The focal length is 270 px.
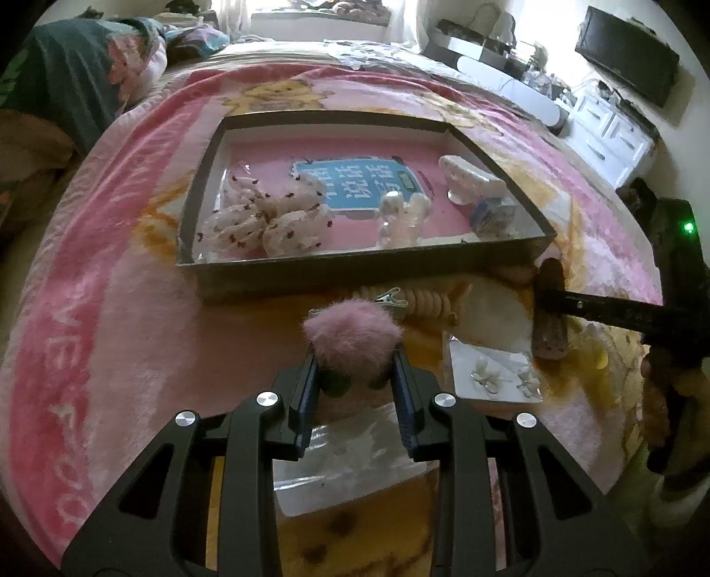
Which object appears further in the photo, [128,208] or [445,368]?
[128,208]

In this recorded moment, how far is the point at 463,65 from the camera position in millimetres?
1640

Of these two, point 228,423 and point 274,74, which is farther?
point 274,74

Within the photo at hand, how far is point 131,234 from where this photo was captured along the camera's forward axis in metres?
0.18

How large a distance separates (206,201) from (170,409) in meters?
0.15

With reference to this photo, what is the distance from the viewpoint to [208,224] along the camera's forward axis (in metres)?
0.14

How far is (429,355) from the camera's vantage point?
6.20 inches

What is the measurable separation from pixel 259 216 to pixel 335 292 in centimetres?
7.0

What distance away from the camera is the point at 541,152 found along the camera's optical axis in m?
0.47

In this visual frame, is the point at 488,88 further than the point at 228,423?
Yes

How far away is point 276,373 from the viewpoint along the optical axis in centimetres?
13.7

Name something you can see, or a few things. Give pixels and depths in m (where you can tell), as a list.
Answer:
- metal clip [391, 298]: 0.153 m
- fluffy pink pompom accessory [353, 334]: 0.105 m
- white clip [471, 178]: 0.232 m
- shallow dark-rimmed box [355, 270]: 0.158 m
- pearly clear ornament [402, 213]
- clear plastic bag [351, 448]

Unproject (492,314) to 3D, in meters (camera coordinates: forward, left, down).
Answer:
(0.184, -0.103, 0.024)

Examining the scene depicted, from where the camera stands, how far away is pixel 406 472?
0.10m

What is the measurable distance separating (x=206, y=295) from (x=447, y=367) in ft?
0.48

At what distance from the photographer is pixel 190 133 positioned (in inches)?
11.19

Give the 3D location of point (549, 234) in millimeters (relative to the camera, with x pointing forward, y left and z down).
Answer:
(212, -188, -47)

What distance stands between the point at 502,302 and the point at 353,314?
14.3cm
